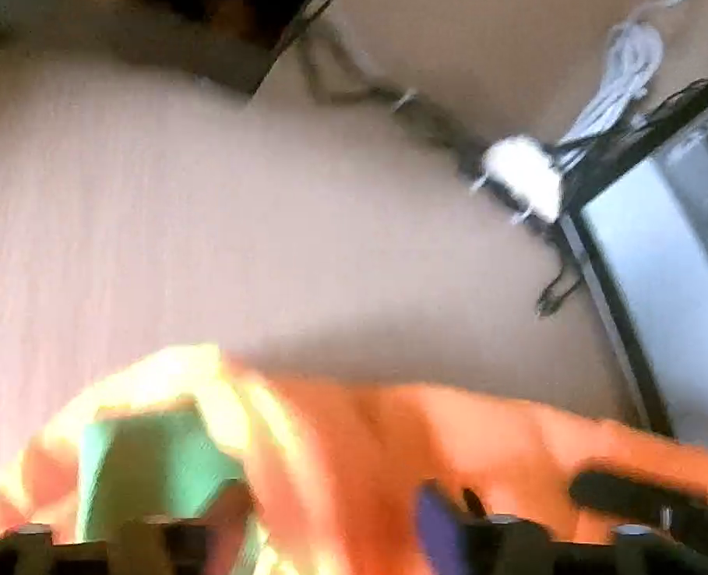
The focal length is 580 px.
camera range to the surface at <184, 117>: 306 millimeters
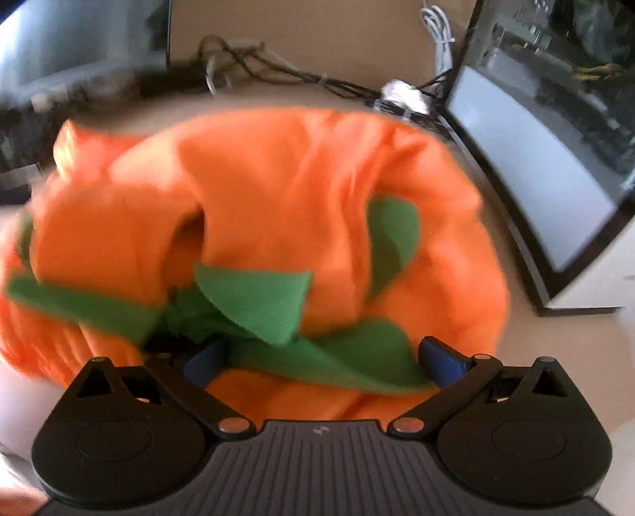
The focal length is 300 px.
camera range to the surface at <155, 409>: 55 millimeters
